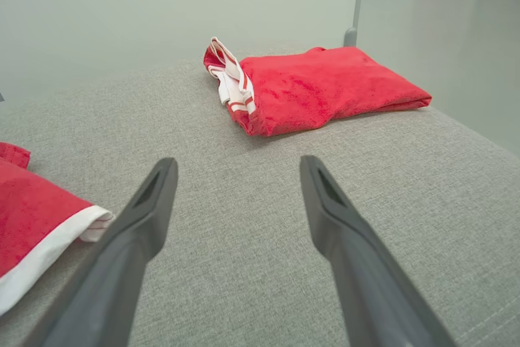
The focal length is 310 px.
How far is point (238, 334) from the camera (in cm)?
16.4
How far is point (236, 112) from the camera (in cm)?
27.9
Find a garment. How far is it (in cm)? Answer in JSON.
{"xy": [286, 93], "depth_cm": 29.7}
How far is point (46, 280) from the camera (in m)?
0.191
